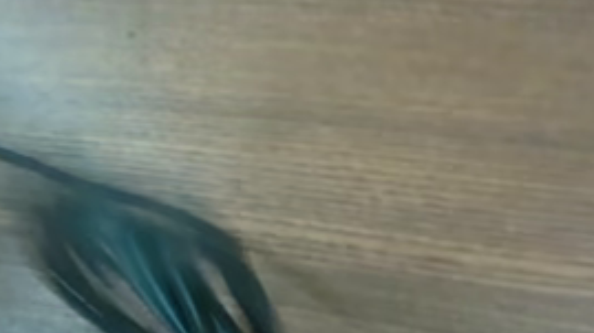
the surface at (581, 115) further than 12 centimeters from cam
yes
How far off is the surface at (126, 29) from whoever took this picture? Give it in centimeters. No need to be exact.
about 29 centimeters
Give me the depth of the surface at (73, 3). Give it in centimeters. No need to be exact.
about 30 centimeters
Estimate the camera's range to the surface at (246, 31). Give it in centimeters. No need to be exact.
about 29 centimeters
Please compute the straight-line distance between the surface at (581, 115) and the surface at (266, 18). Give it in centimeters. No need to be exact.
about 12 centimeters
